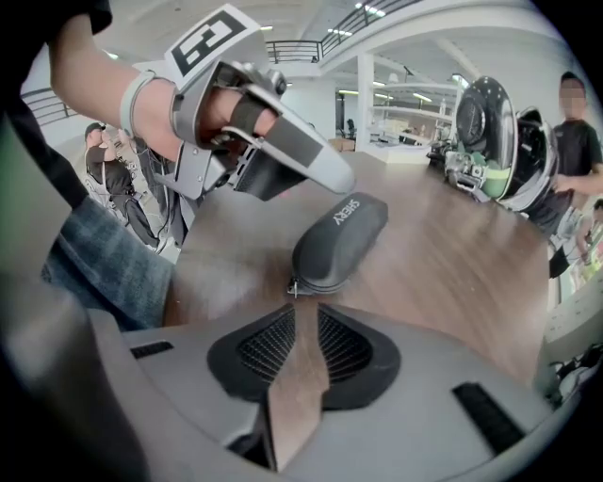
the spot at (434, 208)-the spot at (215, 300) closer to camera ... spot at (215, 300)
viewer distance to the case at pixel (340, 237) (cm) ... 15
more distant: the spot at (234, 131) or the spot at (195, 184) ... spot at (195, 184)
the spot at (414, 120) to the case at pixel (340, 237) dist (cm) ... 372
distance from camera to the spot at (237, 233) (cm) ... 24
straight-line distance the spot at (215, 300) to the spot at (237, 233) (cm) ... 12
deeper object, the spot at (414, 120) vs the spot at (384, 196) ... spot at (414, 120)
